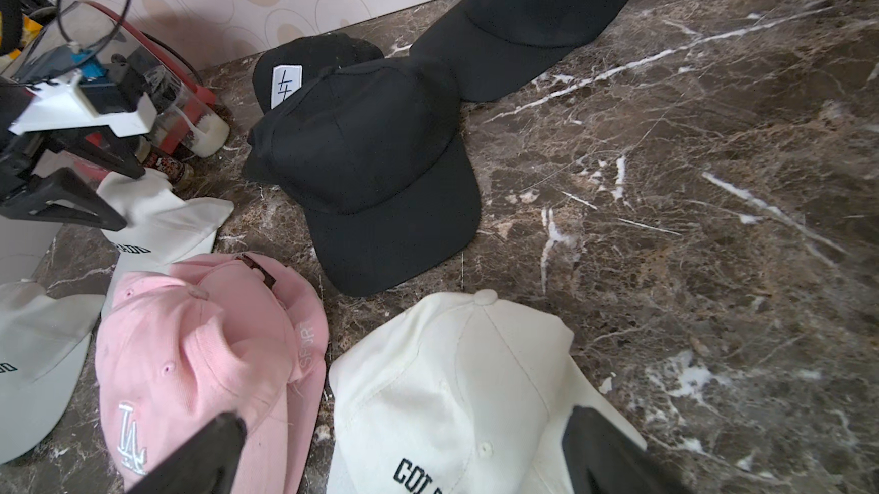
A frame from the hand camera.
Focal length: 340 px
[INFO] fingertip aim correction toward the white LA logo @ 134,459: Left: 17.0 centimeters; down: 12.2 centimeters
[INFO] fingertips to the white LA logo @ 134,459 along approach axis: 6.5 centimeters
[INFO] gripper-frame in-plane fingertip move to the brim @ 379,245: Left: 2.7 centimeters; down: 5.8 centimeters
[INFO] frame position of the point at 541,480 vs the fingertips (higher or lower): Lower
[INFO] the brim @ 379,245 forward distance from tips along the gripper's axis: 20.9 centimeters
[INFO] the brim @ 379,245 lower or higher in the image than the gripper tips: Higher
